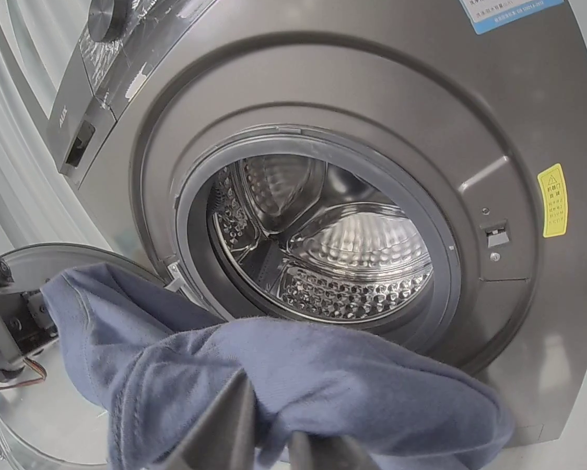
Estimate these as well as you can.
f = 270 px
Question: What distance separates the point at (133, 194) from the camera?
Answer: The point at (133, 194) sits about 311 mm away.

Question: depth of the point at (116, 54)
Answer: Looks like 192 mm.

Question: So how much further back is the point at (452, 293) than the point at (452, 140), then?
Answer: Just about 59 mm.

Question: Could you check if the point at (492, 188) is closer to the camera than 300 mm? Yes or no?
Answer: Yes

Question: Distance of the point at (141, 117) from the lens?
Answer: The point at (141, 117) sits about 235 mm away.

